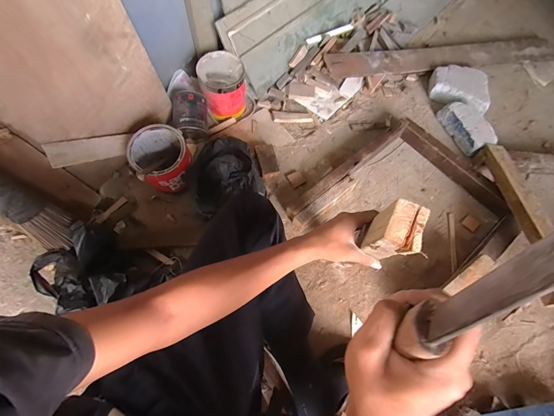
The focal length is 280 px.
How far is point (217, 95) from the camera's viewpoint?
2.978 ft

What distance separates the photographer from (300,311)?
586mm

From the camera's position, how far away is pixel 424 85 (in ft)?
3.660

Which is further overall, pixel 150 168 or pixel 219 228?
pixel 150 168

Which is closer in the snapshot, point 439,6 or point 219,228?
point 219,228

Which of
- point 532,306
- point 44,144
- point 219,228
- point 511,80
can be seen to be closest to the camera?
point 219,228

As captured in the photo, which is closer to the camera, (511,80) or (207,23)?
(207,23)

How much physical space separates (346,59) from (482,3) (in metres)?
0.946

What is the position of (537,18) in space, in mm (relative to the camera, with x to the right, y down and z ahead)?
(1276, -928, 1358)

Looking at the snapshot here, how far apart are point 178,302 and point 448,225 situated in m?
0.852

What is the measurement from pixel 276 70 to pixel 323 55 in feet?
0.705

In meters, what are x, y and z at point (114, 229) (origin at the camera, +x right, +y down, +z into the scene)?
(-0.486, 0.065, 0.833)

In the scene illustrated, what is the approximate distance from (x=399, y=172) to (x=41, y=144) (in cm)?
103.3

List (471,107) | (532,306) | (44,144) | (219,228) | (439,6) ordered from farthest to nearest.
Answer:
1. (439,6)
2. (471,107)
3. (532,306)
4. (44,144)
5. (219,228)

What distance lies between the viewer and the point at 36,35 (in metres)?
0.583

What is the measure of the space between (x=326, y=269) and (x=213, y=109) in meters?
0.645

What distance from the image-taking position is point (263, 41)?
3.281 feet

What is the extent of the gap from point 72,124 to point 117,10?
11.91 inches

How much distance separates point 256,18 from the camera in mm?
968

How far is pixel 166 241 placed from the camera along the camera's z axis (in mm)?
786

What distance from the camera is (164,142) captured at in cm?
84.0

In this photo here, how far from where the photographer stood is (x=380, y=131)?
100.2 cm

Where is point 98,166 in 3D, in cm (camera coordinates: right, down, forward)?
(-52.0, -11.9, 80.8)
